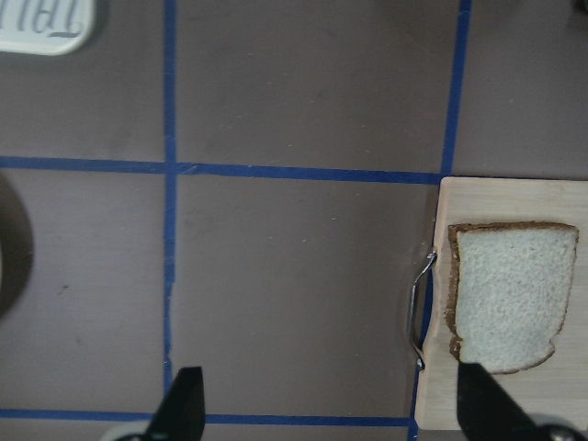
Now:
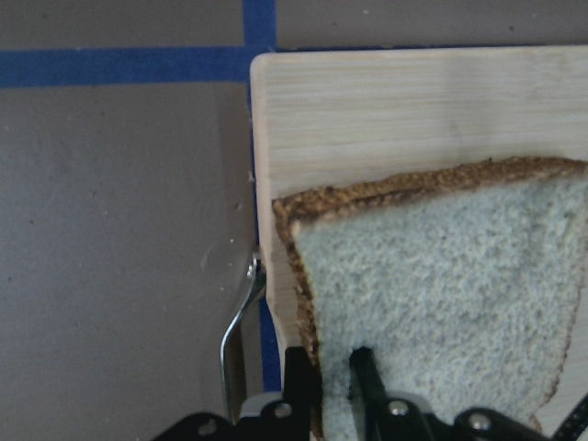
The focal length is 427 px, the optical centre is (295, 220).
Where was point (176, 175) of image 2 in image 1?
[407, 216]
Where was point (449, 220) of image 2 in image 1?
[514, 240]
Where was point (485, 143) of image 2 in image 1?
[530, 216]
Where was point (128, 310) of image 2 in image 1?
[378, 266]
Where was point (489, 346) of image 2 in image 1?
[530, 300]
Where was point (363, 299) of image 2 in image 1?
[478, 266]
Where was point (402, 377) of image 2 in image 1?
[492, 306]
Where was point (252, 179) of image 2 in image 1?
[434, 220]
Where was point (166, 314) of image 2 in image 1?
[391, 270]
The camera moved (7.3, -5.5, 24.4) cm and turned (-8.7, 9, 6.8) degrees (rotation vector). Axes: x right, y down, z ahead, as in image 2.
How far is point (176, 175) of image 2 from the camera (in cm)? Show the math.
Same point in image 1: (407, 216)
Lens distortion: small
Without the rotation = (407, 216) rotated by (8.7, -9, -6.8) degrees = (334, 142)
Disparity in x = 334 - 176 = 158 px
Pixels from centre = 334 - 295 = 39 px
Depth = (focal length · move right - pixels from centre · move ahead) / disparity = (427 · 7.3 - 39 · 24.4) / 158 = (3117.1 - 951.6) / 158 = 2165.5 / 158 = 13.7 cm
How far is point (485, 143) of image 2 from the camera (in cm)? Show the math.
Same point in image 1: (530, 216)
Lens distortion: small
Without the rotation = (530, 216) rotated by (8.7, -9, -6.8) degrees = (446, 130)
Disparity in x = 446 - 485 = -39 px
Pixels from centre = 446 - 295 = 151 px
Depth = (focal length · move right - pixels from centre · move ahead) / disparity = (427 · 7.3 - 151 · 24.4) / (-39) = (3117.1 - 3684.4) / (-39) = -567.3 / (-39) = 14.5 cm
